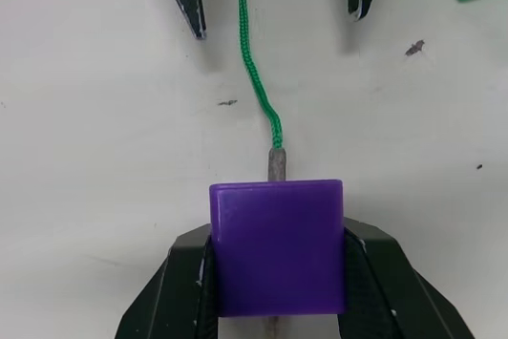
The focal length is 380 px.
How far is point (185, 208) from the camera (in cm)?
10.9
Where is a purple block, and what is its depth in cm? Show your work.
Position in the image: (279, 248)
Edge pixels: (275, 181), (280, 314)
Span in the image = √((280 − 275)² + (314 − 181)²) = 133 px
Physical span ≈ 2.8 cm
Depth = focal length × physical span ÷ span in the image = 380 × 2.8 ÷ 133 = 8.0 cm
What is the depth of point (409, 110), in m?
0.114
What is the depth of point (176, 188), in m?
0.110
